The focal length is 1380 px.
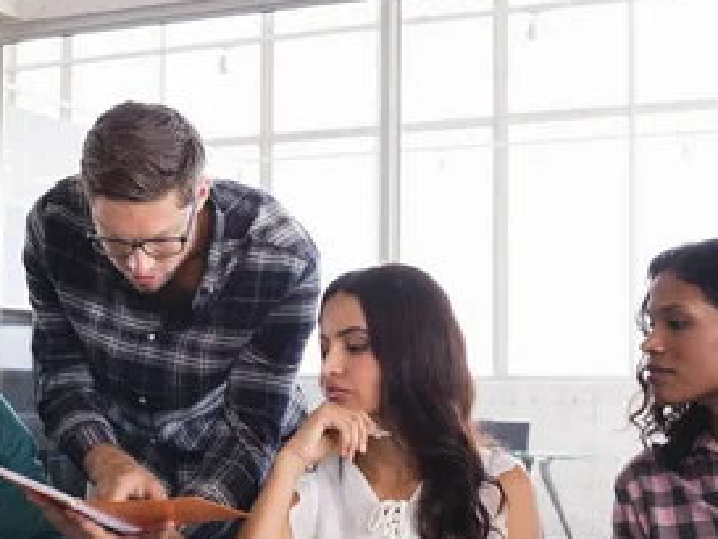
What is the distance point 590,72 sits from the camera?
13.3 ft

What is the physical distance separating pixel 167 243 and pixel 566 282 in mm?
2226

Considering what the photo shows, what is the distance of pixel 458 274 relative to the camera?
3726 mm

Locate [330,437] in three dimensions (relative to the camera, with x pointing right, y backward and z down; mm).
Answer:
(-43, -2039, 249)

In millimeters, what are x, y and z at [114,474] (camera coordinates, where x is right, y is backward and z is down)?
(-368, -2042, 309)

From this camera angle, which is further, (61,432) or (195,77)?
(195,77)

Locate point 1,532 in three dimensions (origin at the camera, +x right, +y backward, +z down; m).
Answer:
(-0.56, -2.11, 0.41)

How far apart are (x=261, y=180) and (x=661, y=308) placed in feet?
6.18

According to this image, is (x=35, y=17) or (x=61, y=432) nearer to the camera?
(x=61, y=432)

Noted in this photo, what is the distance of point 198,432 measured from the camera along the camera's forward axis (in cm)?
244

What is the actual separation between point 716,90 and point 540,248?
2.11 ft

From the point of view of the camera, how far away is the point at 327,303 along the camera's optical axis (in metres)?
2.20

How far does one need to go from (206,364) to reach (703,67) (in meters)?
2.04

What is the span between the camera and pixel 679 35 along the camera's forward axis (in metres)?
3.83

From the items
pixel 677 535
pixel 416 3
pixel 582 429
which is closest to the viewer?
pixel 677 535

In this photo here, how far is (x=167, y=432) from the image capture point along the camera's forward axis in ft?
7.94

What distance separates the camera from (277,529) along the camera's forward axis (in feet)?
6.37

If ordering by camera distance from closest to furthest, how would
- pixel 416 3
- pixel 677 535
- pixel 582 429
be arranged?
pixel 677 535 < pixel 416 3 < pixel 582 429

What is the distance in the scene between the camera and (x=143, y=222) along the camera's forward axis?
202cm

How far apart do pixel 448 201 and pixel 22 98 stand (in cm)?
134

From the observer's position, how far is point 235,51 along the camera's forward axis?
3.93 m

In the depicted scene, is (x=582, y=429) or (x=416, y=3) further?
(x=582, y=429)

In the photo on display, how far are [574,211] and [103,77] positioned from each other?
1471mm
